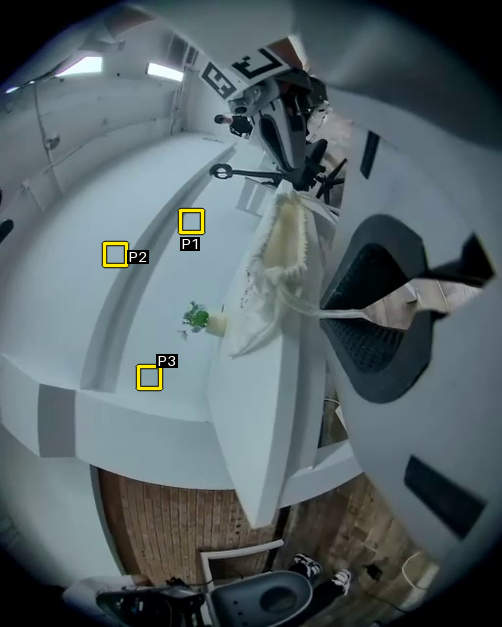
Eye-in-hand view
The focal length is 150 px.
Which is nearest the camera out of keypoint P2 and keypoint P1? Pretty sure it's keypoint P2.
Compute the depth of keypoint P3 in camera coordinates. I'd estimate 77.1 cm.
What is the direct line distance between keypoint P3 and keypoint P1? About 140.5 cm apart.
